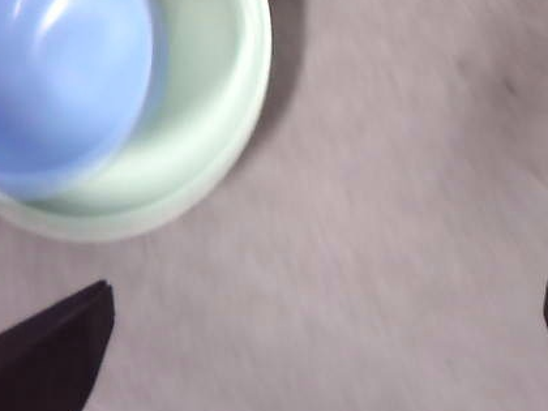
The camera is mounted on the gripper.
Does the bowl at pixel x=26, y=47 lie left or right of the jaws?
Left
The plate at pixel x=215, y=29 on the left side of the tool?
Yes
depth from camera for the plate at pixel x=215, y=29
~315 mm
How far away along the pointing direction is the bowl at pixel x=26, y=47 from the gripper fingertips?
~220 mm
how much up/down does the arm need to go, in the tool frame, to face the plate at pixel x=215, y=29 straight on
Up: 22 mm
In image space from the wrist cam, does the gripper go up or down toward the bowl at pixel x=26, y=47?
Up
